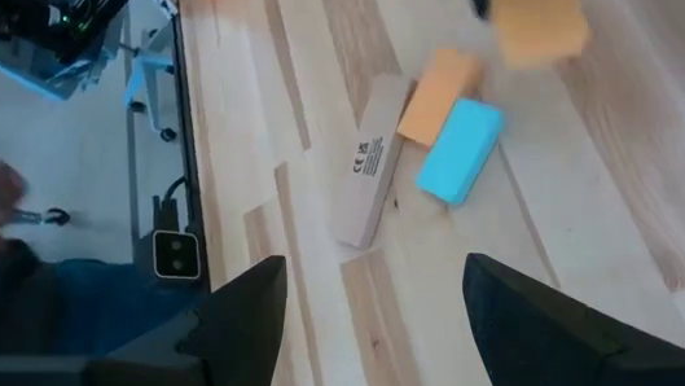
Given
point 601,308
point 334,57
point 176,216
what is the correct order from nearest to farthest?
point 601,308, point 334,57, point 176,216

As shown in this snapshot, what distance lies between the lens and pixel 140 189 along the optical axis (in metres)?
2.089

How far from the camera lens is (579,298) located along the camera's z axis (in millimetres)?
216

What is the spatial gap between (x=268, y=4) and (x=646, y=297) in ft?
1.268

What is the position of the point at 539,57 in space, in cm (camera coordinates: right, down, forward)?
(8.1, -5.6, 17.5)

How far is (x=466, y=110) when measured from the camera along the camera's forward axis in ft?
0.842

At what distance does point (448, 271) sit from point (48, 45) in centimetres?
70.5

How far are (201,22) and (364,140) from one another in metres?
0.299

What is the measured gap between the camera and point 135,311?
36.6 cm

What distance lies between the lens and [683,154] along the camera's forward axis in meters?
0.204

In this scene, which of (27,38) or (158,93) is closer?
(27,38)

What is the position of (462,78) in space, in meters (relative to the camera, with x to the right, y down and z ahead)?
(0.075, -0.071, 0.263)

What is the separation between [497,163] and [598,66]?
0.074 meters

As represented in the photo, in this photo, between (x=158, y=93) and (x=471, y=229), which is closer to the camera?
(x=471, y=229)

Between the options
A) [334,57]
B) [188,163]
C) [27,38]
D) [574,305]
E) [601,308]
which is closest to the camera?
[574,305]

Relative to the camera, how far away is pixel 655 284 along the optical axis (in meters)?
0.199

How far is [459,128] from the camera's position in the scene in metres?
0.258

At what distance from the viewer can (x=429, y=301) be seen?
261 mm

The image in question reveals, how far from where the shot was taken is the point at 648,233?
0.205 metres

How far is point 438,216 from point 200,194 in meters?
0.252

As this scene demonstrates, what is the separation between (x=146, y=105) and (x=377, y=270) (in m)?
2.207

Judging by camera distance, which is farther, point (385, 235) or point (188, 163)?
point (188, 163)

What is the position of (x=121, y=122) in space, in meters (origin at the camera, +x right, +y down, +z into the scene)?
(-1.243, -0.395, 2.333)
